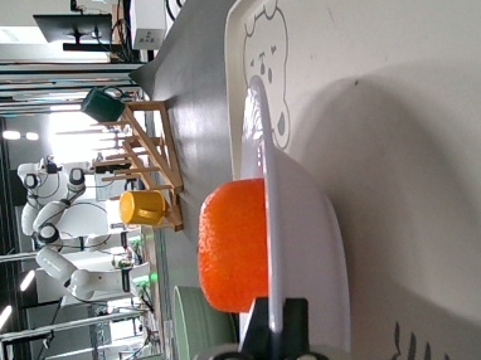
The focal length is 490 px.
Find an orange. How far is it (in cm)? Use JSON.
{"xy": [233, 263], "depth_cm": 21.4}
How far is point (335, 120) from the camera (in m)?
0.238
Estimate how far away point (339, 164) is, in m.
0.237
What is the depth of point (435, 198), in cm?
16.5
